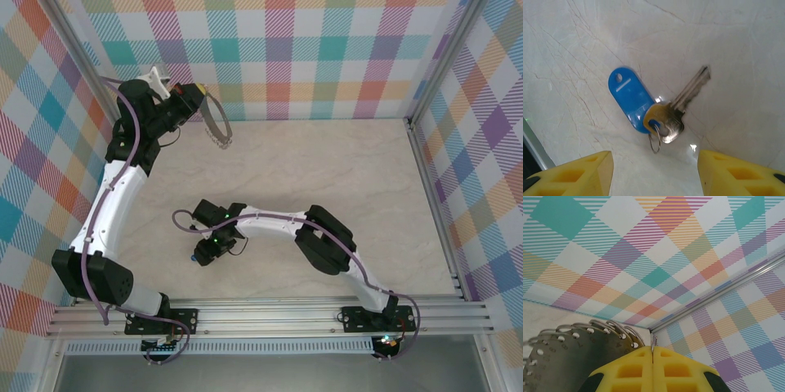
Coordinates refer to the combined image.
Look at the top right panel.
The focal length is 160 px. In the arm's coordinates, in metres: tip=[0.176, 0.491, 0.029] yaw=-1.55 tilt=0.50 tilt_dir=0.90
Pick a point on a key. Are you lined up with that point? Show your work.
Key: pixel (664, 118)
Where the gripper would land: (663, 147)
Gap right in the image ≈ 0.002 m
Gap up in the image ≈ 0.021 m
Image right, in the arm's axes = (cos(yaw), sin(yaw)) = (cos(-1.55), sin(-1.55)) = (0.021, -1.000)
Image up, in the arm's axes = (-sin(yaw), cos(yaw)) = (1.000, 0.021)
Move = gap right × image right + gap up × image up = 0.002 × (0.021, -1.000) + 0.021 × (1.000, 0.021) = (0.021, -0.002) m
Goal = tip + move = (0.176, 0.491) + (0.021, -0.002) = (0.197, 0.489) m
Length of the move = √(0.021² + (-0.002)²) = 0.021 m
Lined up (within 0.02 m)? 0.021 ≥ 0.02, so no
